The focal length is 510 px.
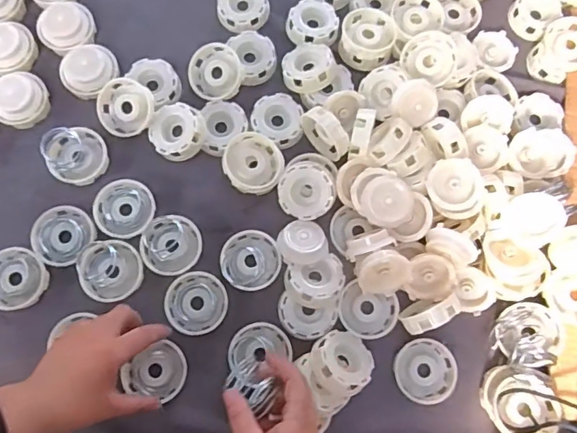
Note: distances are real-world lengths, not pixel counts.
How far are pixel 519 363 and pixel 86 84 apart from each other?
521 millimetres

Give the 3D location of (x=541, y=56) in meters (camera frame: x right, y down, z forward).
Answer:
(0.299, -0.189, 0.594)

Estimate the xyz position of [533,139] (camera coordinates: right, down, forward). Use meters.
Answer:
(0.265, -0.083, 0.545)

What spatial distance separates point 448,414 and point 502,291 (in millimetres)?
134

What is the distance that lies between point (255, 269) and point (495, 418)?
0.898 feet

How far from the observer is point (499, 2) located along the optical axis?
0.62 meters

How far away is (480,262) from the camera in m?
0.52

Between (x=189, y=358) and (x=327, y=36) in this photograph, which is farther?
(x=327, y=36)

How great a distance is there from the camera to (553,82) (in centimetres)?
58.6

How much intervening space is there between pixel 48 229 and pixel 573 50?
61.6 centimetres

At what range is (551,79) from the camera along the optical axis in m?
0.59

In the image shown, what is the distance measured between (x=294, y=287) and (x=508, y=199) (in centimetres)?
23.0

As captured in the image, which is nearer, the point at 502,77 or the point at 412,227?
the point at 412,227

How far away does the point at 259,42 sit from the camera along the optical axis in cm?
57.6

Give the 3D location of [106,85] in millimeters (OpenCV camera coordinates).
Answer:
(-197, -142, 546)

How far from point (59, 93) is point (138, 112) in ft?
0.32

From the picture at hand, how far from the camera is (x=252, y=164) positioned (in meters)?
0.54

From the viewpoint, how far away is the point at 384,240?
491 mm

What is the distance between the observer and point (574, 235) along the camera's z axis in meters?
0.51

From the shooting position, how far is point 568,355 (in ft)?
1.66

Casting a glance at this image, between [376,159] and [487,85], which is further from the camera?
[487,85]
